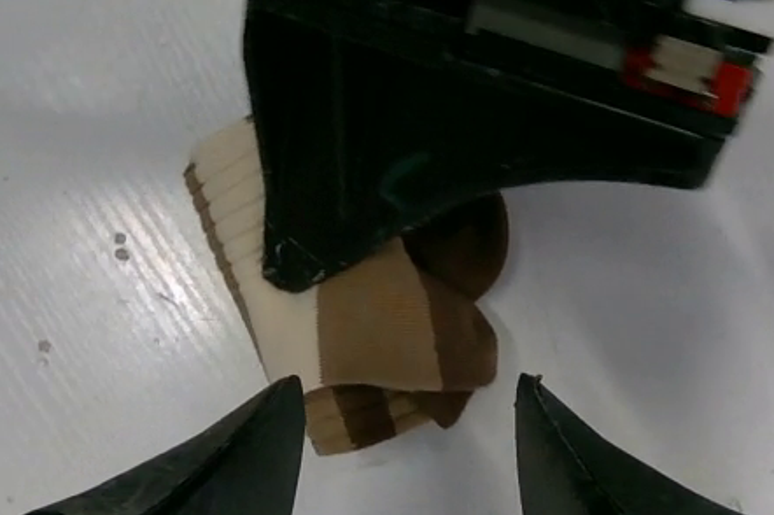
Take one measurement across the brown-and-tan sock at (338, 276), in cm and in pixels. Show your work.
Actual size ≈ 8.4 cm
Edges: (244, 314), (504, 210)
Apparent size = √((504 − 244)² + (314 − 210)²) = 280 px
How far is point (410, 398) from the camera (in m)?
0.194
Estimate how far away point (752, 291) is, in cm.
24.0
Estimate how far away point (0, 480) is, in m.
0.221
